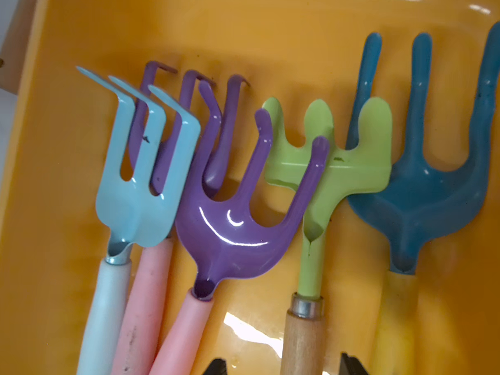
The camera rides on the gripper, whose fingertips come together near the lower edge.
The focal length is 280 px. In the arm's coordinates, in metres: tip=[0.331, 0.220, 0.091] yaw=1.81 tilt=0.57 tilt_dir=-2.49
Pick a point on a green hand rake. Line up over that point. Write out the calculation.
Green hand rake: pixel (329, 171)
Going straight down, the gripper lands at: (319, 318)
Offset right in the picture ≈ 0.006 m
Offset up in the picture ≈ 0.077 m
Picture right, in the arm's axes = (cos(yaw), sin(yaw)) = (cos(1.81), sin(1.81)) = (-0.237, 0.972)
Picture up, in the arm's axes = (-sin(yaw), cos(yaw)) = (-0.972, -0.237)
Move = offset right × picture right + offset up × picture up = 0.006 × (-0.237, 0.972) + 0.077 × (-0.972, -0.237) = (-0.076, -0.012) m
Goal = tip + move = (0.331, 0.220) + (-0.076, -0.012) = (0.255, 0.208) m
Distance to move = √((-0.076)² + (-0.012)²) = 0.077 m
Lined up before moving (within 0.02 m)? 0.077 ≥ 0.02, so no
